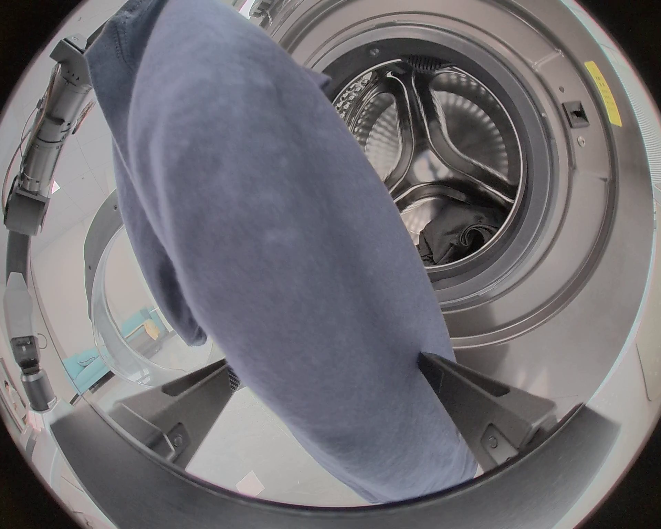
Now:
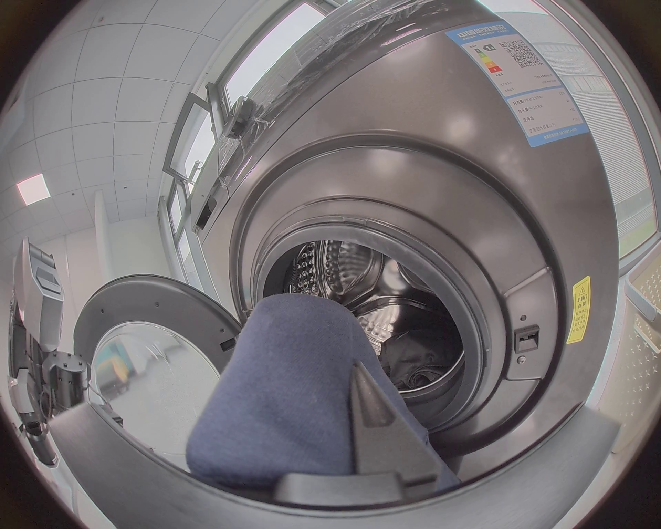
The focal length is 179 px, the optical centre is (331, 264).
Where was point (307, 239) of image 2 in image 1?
[340, 54]
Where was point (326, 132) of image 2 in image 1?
out of view
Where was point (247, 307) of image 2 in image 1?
hidden
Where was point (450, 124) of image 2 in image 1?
out of view
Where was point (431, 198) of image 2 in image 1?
out of view
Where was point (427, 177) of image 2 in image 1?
out of view
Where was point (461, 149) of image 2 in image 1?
out of view
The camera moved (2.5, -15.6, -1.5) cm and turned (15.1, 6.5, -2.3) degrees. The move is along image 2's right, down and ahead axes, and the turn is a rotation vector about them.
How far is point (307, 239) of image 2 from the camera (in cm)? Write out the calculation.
In image 1: (340, 54)
Lens distortion: too large to triangulate
Estimated depth ≈ 18.4 cm
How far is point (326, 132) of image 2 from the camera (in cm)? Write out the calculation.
In image 1: out of view, so can't triangulate
Estimated depth ≈ 13.6 cm
